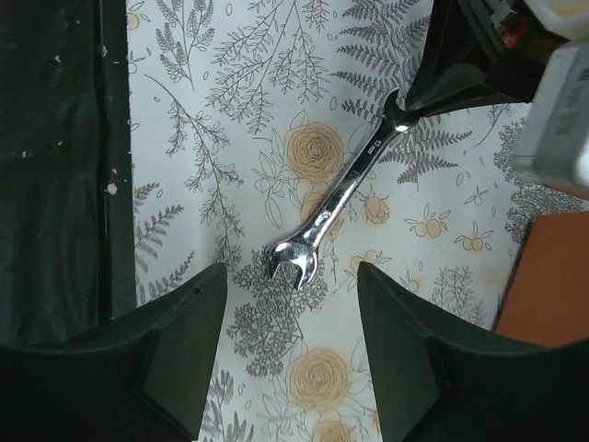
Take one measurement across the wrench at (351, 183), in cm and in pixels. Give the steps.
True span ≈ 13.0 cm
Edge pixels: (290, 263), (407, 112)
Span in pixels = sqrt((407 - 290)^2 + (263 - 112)^2) = 191 px
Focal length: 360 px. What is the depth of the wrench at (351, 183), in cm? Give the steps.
Depth = focal length * true span / span in pixels = 360 * 13.0 / 191 = 24.5 cm
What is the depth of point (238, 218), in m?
0.23
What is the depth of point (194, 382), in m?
0.10
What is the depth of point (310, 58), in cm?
24.0
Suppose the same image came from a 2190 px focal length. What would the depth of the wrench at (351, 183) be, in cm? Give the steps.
Depth = focal length * true span / span in pixels = 2190 * 13.0 / 191 = 149.1 cm
